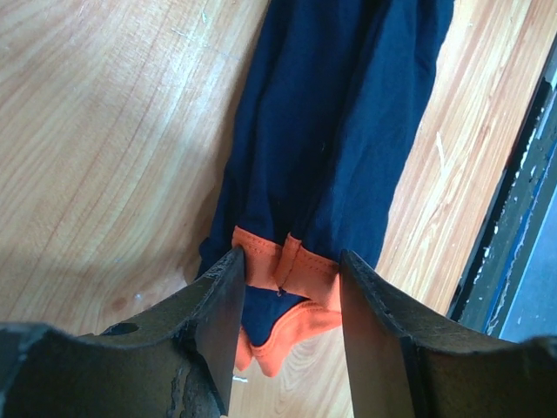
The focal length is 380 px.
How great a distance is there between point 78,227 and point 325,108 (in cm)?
9.9

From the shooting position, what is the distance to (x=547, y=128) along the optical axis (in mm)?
379

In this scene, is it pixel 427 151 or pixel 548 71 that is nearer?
pixel 427 151

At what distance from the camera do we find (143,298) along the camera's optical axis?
0.478 feet

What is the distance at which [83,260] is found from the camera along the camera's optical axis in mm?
129

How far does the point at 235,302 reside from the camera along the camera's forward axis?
4.64 inches

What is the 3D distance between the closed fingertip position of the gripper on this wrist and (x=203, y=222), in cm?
3.9

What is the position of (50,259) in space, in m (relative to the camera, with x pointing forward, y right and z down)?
(0.123, -0.073, 0.016)

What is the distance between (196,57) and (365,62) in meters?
0.063

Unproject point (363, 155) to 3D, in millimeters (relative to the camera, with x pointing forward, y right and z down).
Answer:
(155, 35, -22)

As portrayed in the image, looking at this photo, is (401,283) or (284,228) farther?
(401,283)

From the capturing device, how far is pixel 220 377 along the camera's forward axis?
0.096 m

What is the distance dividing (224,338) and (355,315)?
0.122ft

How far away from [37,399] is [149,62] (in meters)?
0.117

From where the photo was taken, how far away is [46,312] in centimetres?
12.6

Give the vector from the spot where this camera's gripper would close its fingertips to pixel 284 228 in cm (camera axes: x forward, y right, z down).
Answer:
(0.2, -0.3, -1.1)

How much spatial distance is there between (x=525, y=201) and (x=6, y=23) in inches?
17.40

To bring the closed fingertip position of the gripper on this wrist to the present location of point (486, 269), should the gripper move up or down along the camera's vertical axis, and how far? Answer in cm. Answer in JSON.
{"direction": "down", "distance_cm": 4.1}

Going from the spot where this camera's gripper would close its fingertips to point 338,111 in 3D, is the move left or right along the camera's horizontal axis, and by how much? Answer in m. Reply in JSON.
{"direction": "right", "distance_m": 0.018}

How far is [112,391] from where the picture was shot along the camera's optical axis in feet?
0.150

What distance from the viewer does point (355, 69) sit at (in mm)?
147

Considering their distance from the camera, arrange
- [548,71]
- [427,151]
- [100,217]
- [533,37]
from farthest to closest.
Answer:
[548,71]
[533,37]
[427,151]
[100,217]

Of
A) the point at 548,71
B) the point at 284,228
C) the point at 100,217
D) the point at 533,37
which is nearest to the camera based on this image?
the point at 100,217

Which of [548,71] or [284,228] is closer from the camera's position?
[284,228]

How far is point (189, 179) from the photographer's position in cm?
14.6

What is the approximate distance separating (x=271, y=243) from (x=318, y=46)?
79 millimetres

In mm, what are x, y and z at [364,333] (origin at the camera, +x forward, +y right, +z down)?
(94, 22, 32)
